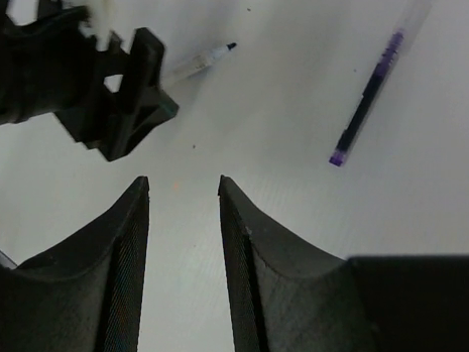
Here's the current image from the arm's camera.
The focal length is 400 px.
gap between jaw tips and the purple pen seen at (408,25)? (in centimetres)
About 25.1 centimetres.
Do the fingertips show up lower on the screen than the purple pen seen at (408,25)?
Yes.
